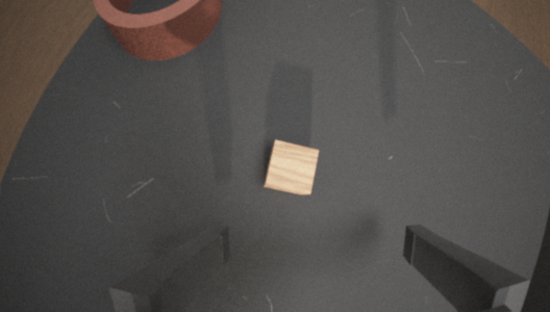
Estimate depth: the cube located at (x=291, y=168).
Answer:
~176 mm.
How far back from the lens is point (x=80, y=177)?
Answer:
~189 mm.
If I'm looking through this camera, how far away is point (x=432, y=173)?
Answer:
~213 mm.
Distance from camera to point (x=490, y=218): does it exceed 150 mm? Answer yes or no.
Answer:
Yes.
